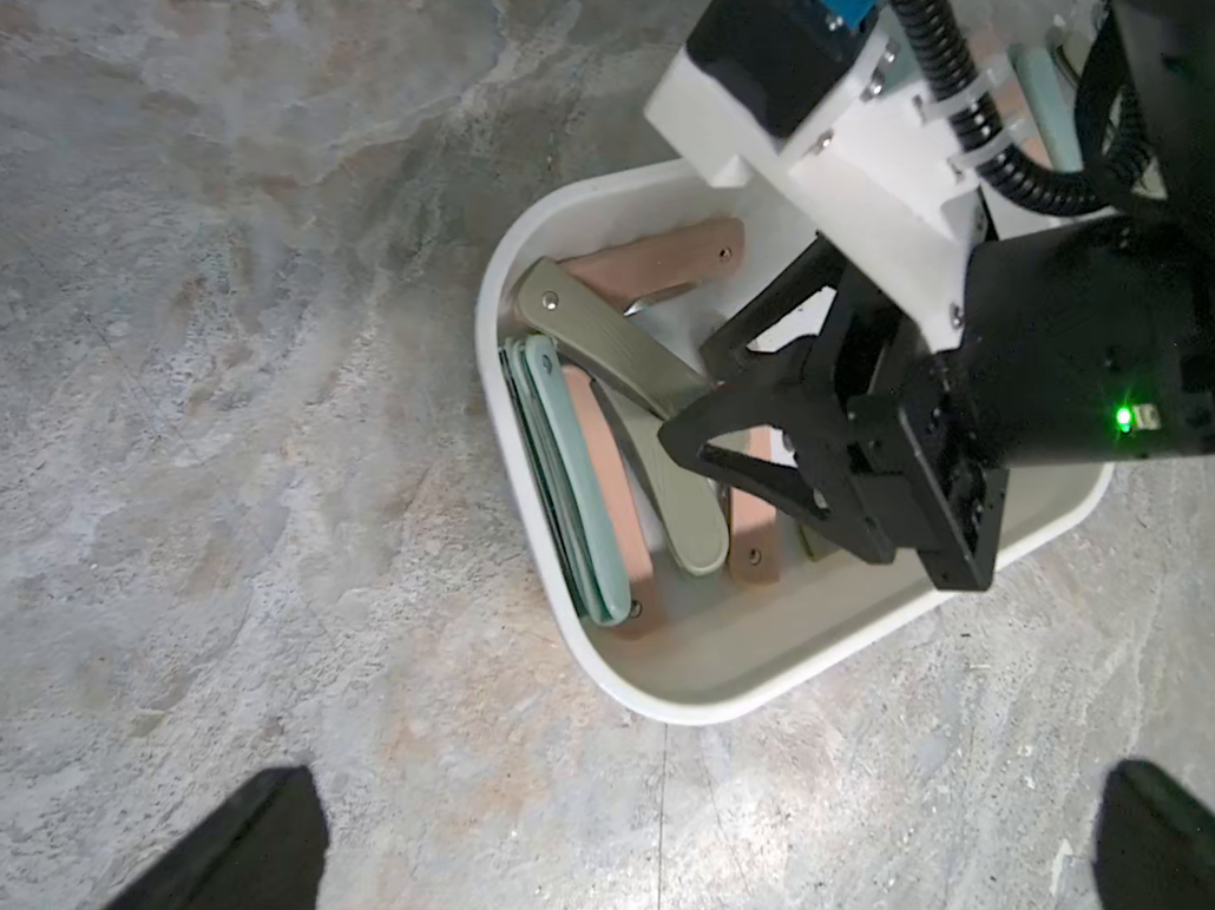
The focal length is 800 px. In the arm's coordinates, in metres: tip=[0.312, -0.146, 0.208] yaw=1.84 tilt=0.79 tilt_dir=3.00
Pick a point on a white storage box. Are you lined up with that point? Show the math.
White storage box: pixel (742, 643)
Going straight down, the gripper lands at: (486, 641)
Offset right in the image ≈ 0.084 m
Offset up in the image ≈ -0.001 m
Image right, in the arm's axes = (cos(yaw), sin(yaw)) = (cos(1.84), sin(1.84)) = (-0.266, 0.964)
Image up, in the arm's axes = (-sin(yaw), cos(yaw)) = (-0.964, -0.266)
Move = offset right × image right + offset up × image up = 0.084 × (-0.266, 0.964) + (-0.001) × (-0.964, -0.266) = (-0.021, 0.081) m
Goal = tip + move = (0.312, -0.146) + (-0.021, 0.081) = (0.291, -0.065) m
Length of the move = √((-0.021)² + 0.081²) = 0.084 m
Lined up (within 0.02 m)? 0.084 ≥ 0.02, so no
